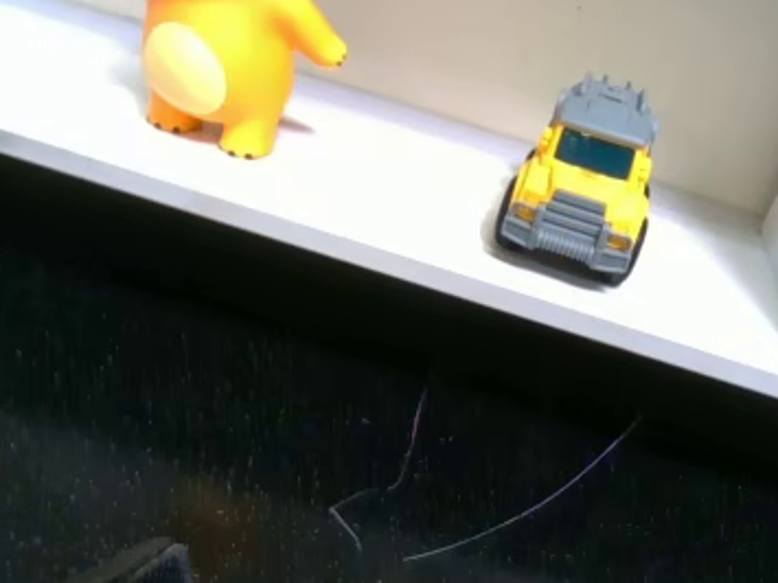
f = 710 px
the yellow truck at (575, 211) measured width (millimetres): 52
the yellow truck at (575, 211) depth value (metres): 0.291
